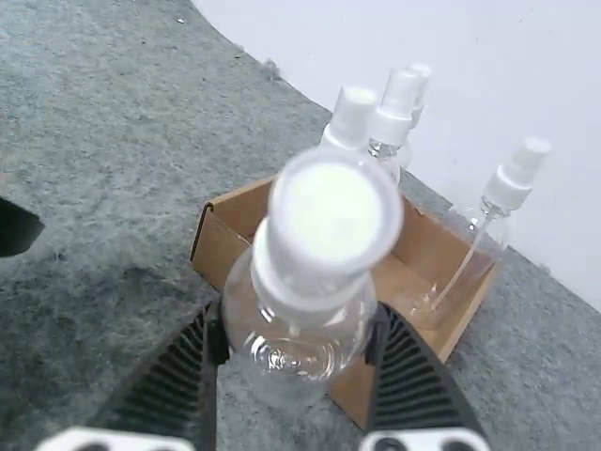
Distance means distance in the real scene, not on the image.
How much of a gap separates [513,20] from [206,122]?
297mm

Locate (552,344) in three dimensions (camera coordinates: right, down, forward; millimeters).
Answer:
(186, 90, 326)

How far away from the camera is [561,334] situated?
0.34 meters

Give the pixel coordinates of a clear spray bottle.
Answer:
(299, 343)

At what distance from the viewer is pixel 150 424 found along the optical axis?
8.1 centimetres

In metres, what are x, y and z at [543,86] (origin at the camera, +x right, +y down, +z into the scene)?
(0.213, -0.127, 0.386)

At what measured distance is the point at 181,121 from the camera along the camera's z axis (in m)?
0.39

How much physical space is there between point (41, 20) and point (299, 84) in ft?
0.95

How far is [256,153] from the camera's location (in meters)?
0.40

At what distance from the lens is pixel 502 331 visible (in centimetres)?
31.8

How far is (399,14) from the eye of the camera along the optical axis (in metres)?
0.45

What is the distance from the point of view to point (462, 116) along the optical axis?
439 millimetres

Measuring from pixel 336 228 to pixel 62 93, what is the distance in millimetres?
372

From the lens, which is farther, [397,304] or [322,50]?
[322,50]

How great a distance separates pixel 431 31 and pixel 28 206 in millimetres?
388

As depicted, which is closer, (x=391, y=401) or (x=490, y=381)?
(x=391, y=401)

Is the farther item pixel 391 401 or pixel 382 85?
pixel 382 85

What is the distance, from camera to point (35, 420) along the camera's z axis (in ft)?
0.58
